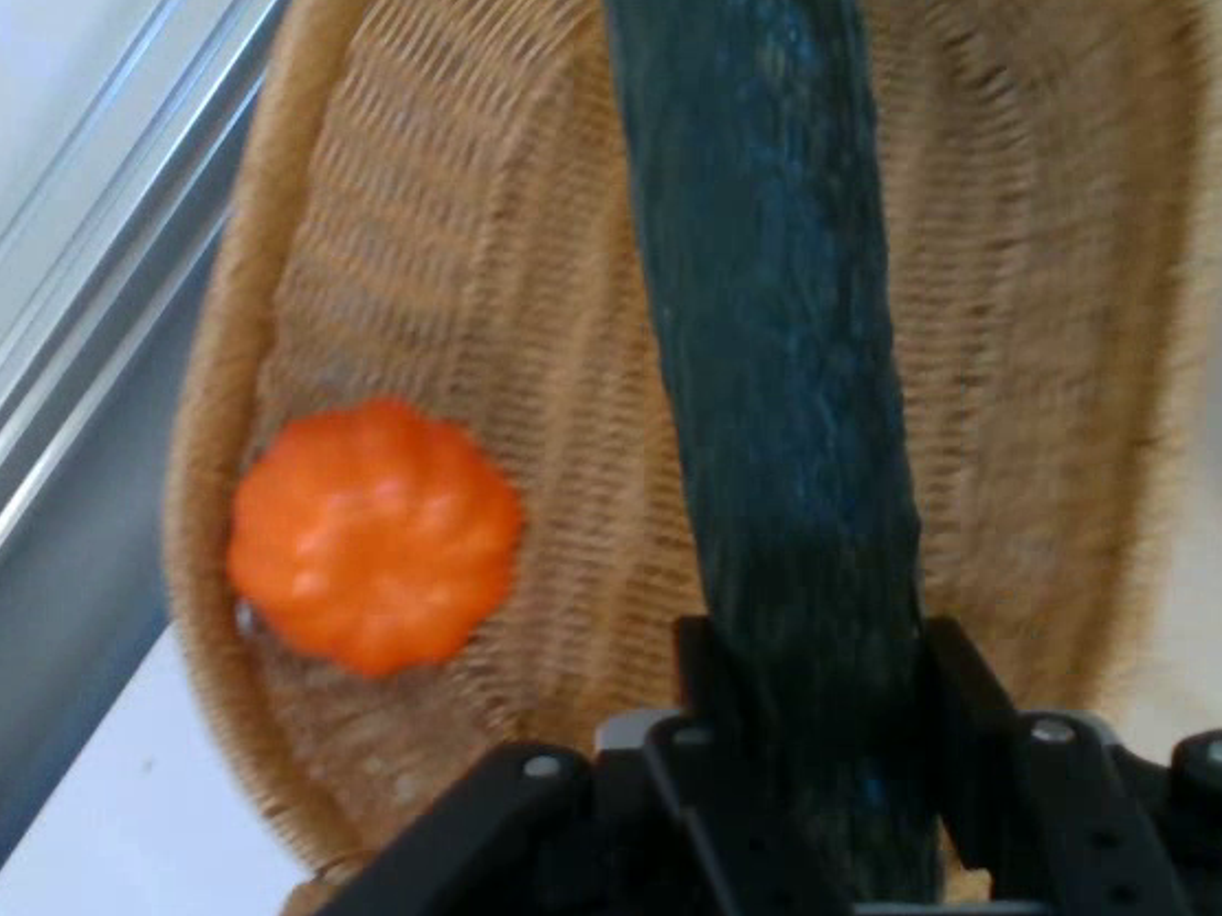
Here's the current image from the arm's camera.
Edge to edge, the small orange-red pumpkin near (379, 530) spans 8 cm.
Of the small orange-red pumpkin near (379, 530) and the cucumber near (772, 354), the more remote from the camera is the small orange-red pumpkin.
